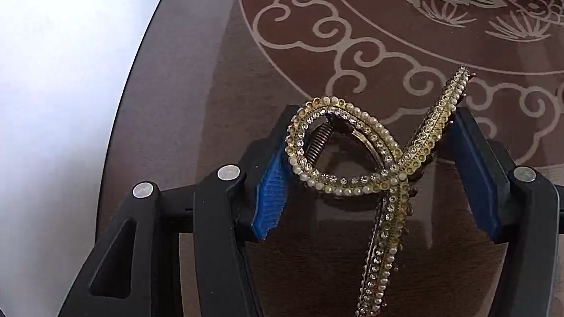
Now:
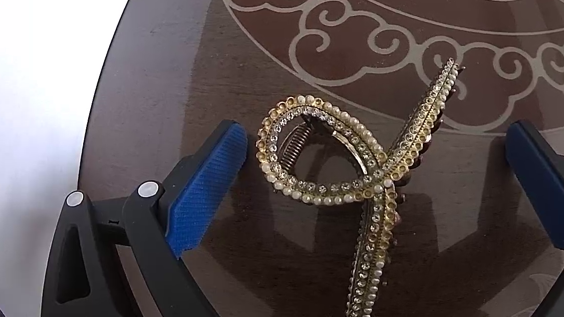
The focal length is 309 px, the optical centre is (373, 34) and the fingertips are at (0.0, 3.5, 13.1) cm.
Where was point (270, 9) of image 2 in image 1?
[303, 48]
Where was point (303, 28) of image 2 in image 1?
[338, 69]
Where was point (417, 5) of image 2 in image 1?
[448, 47]
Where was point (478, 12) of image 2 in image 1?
[504, 53]
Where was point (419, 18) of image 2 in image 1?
[451, 59]
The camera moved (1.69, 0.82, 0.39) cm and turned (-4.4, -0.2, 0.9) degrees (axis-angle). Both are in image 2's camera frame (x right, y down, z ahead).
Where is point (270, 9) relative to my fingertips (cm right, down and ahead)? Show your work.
Match in image 1: (303, 48)
Lens distortion: too large to triangulate
Estimated depth: about 14.8 cm
Right of the camera: about -5.2 cm
Down from the camera: about -1.3 cm
Offset = (right, down, depth) - fingertips = (-5.2, -1.3, 14.8) - (0.0, 3.5, 13.1) = (-5.2, -4.8, 1.7) cm
If I closed now, would that point be between the fingertips? no
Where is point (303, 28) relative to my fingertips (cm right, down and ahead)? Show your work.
Match in image 1: (338, 69)
Lens distortion: small
Corrected for the turn = (338, 69) rotated by (4.4, 0.2, -0.9) degrees = (340, 46)
Shift in x = 340 - 303 = 37 px
Pixels from centre = 340 - 373 = -33 px
Depth = (focal length * move right - pixels from centre * move ahead) / shift = (309 * 1.69 - (-33) * 0.39) / 37 = (522.21 - (-12.87)) / 37 = 535.08 / 37 = 14.5 cm
Right of the camera = (x - centre x) * depth / focal length = (303 - 373) * 14.5 / 309 = -3.3 cm
Down from the camera = (y - centre y) * depth / focal length = (28 - 34) * 14.5 / 309 = -0.3 cm
Offset = (right, down, depth) - fingertips = (-3.3, -0.3, 14.5) - (0.0, 3.5, 13.1) = (-3.3, -3.8, 1.4) cm
If I closed now, would that point be between the fingertips? no
